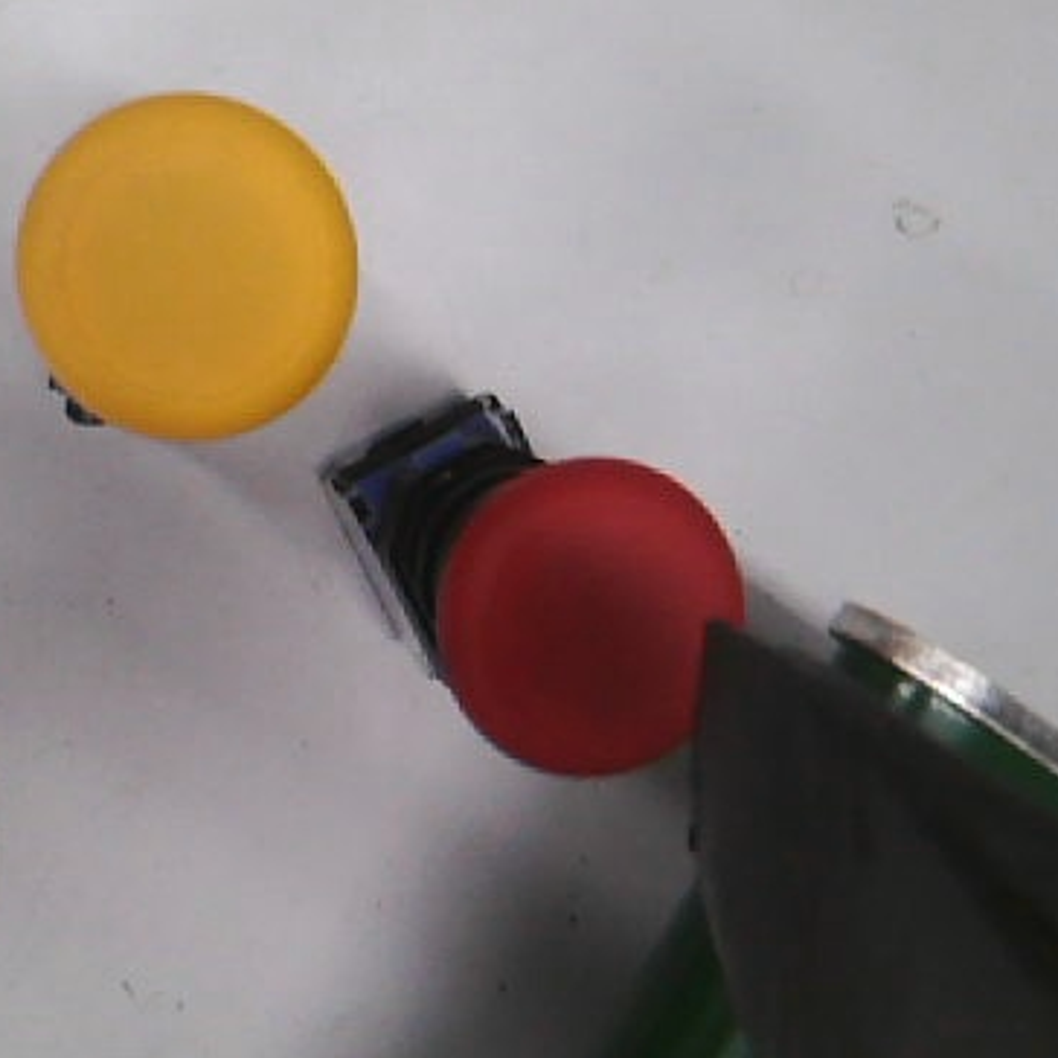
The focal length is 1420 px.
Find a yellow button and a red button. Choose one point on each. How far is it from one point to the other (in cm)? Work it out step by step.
Yellow button: pixel (190, 263), depth: about 16.0 cm
Red button: pixel (588, 574), depth: about 17.1 cm
Offset across the image: about 5.9 cm
Depth offset = 17.1 - 16.0 = 1.1 cm
Total distance = sqrt(offset across the image^2 + depth offset^2) = sqrt(5.9^2 + 1.1^2) = 6.0 cm
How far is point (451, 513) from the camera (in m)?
0.20
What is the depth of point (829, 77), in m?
0.25
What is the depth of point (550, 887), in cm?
25.3
